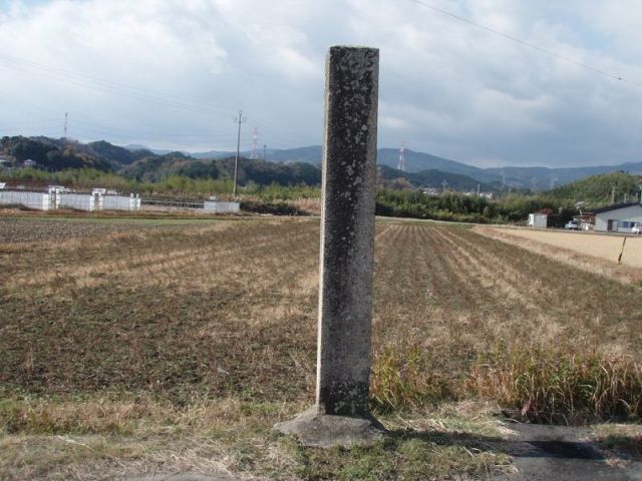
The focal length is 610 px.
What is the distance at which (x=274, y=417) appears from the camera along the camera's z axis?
465 centimetres

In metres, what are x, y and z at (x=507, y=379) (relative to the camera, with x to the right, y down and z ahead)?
(1.51, 1.13, 4.97)

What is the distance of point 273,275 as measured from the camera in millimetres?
18219

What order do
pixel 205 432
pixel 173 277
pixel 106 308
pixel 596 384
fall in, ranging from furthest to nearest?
1. pixel 173 277
2. pixel 106 308
3. pixel 596 384
4. pixel 205 432

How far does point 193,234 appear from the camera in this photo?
33.8 meters

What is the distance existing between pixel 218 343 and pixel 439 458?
236 inches

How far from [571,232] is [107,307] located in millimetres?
62827

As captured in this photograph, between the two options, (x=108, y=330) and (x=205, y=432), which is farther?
(x=108, y=330)

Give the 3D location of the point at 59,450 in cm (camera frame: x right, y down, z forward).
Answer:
(-147, 118, 344)

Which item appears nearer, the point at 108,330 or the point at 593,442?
the point at 593,442

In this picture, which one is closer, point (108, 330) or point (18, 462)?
point (18, 462)

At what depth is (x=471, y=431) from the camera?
4.05 metres

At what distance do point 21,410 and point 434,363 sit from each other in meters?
5.10

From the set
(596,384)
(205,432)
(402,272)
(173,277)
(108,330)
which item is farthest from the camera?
(402,272)

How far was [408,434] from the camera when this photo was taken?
12.7ft

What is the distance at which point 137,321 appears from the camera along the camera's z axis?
415 inches

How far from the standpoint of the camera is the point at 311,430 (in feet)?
12.6

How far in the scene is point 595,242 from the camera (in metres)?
45.7

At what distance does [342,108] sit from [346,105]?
31 mm

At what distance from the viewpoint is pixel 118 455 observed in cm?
339

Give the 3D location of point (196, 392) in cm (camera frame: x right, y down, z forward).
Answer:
(-133, 162, 650)

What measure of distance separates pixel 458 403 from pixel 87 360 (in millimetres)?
5003

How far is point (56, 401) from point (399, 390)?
3.30 m
